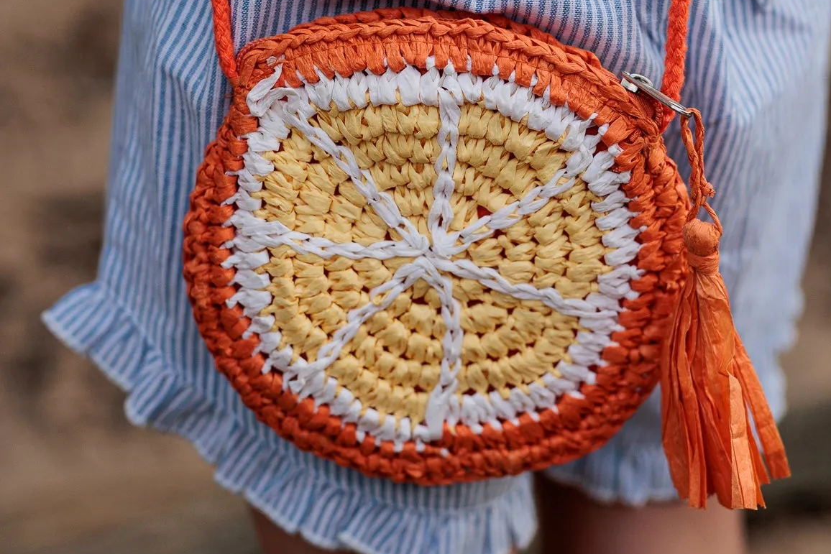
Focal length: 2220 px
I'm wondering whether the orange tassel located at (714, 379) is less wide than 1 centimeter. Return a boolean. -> false
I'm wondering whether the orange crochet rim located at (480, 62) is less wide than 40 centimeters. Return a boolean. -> true
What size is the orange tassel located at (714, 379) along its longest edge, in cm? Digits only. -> 13.8
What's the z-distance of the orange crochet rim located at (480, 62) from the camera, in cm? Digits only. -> 74.7
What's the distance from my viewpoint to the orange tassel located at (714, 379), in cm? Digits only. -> 78.4
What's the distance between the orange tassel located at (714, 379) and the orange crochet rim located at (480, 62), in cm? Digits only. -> 14.2
